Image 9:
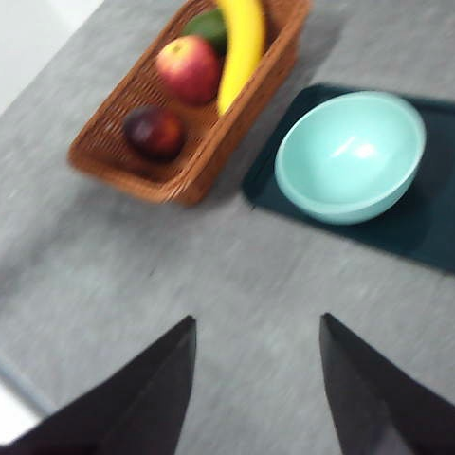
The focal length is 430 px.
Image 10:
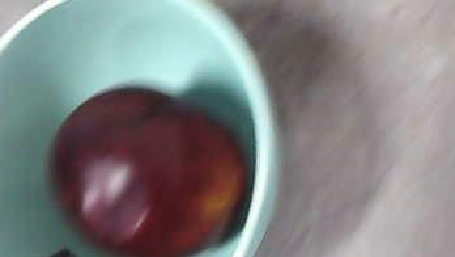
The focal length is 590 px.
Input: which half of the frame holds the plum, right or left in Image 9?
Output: left
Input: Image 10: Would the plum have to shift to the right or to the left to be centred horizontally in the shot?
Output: right
